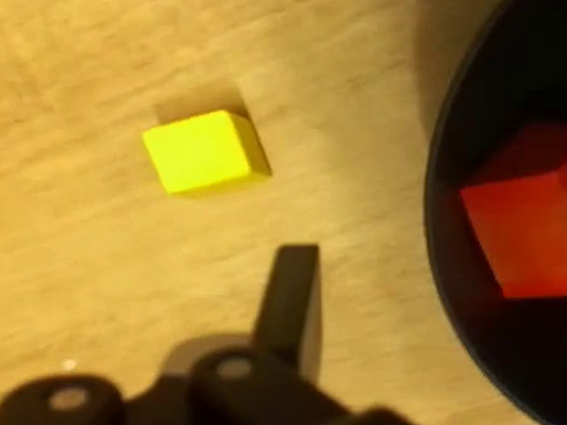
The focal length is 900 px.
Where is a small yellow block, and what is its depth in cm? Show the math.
Pixel: (206, 156)
Edge pixels: (154, 166), (258, 140)
Span in the image = √((258 − 154)² + (166 − 140)²) = 107 px
Actual span ≈ 3.1 cm
Distance = focal length × actual span ÷ span in the image = 900 × 3.1 ÷ 107 = 26.1 cm
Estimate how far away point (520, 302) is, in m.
0.266
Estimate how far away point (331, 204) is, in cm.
29.3
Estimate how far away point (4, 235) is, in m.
0.301
